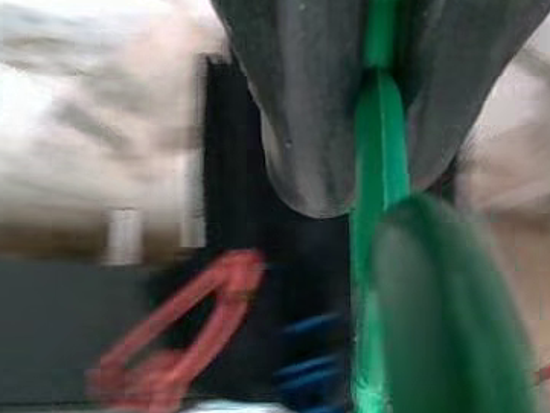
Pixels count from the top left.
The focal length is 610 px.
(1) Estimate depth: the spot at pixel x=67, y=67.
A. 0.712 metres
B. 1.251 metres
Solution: B
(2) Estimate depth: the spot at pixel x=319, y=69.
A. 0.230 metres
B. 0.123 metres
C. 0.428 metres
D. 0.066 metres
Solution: D
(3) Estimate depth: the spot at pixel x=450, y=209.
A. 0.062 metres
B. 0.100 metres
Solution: A
